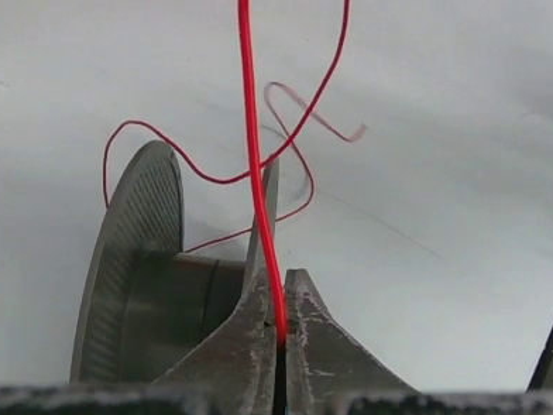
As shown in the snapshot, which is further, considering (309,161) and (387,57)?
(387,57)

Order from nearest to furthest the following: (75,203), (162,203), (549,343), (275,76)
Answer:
(162,203) → (549,343) → (75,203) → (275,76)

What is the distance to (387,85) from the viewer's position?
0.50m

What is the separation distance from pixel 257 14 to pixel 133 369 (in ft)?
1.10

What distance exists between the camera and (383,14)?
1.717ft

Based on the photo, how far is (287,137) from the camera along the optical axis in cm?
48.3

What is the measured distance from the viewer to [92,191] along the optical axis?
0.47 meters

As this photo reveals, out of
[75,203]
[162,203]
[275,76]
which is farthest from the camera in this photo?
[275,76]

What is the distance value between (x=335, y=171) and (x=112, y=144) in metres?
0.18

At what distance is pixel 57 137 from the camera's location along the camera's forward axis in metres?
0.48

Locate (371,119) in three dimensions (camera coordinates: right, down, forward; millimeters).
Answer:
(77, -71, 488)

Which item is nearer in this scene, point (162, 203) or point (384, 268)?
point (162, 203)

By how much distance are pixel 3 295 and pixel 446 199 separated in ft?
1.10

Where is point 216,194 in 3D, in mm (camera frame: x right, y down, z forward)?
(-46, -10, 467)

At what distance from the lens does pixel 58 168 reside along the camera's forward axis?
47.3 cm

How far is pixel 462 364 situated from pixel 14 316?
0.32 meters

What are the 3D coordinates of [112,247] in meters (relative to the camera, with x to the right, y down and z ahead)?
(-0.074, 0.018, 0.277)

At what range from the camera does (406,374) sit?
422 millimetres

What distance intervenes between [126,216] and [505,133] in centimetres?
32.8

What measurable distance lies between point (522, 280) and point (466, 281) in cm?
4.2

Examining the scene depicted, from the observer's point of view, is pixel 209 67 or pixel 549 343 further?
pixel 209 67

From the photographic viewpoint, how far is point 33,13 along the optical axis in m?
0.52

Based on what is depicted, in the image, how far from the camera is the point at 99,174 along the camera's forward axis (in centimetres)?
47.2
